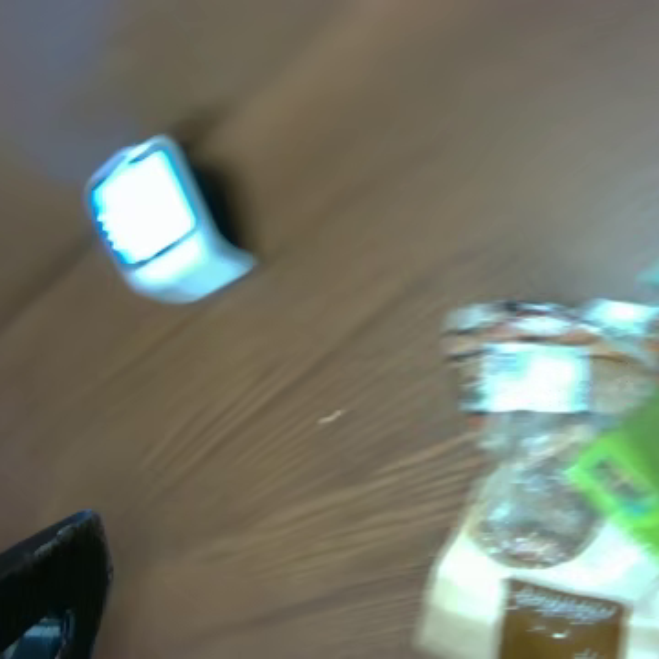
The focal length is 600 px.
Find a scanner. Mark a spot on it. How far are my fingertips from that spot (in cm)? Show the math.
Where the fingertips would meet: pixel (392, 545), depth ≈ 9.5 cm
Scanner: pixel (162, 218), depth ≈ 51.3 cm
Ahead = object depth - fingertip depth = 51.3 - 9.5 = 41.8 cm
Right of the fingertips ≈ -20.1 cm
Down from the fingertips ≈ -12.9 cm
Straight-line distance = √(ahead² + right² + down²) = √(41.8² + (-20.1)² + (-12.9)²) = 48.1 cm
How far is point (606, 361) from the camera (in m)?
0.367
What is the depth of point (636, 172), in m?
0.366
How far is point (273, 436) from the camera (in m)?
0.520
